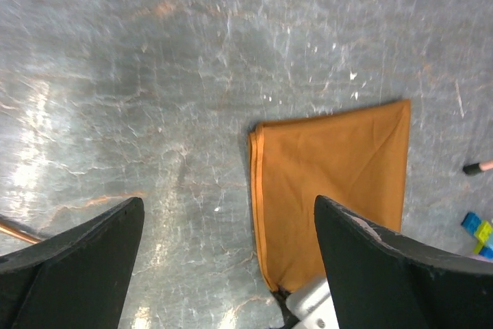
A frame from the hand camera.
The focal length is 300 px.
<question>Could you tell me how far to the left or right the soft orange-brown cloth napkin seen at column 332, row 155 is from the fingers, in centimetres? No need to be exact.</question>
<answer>Right by 13 cm</answer>
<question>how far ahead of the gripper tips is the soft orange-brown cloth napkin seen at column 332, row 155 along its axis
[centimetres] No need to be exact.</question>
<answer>16 cm</answer>
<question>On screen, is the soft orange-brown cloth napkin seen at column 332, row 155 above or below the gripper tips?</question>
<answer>Above</answer>
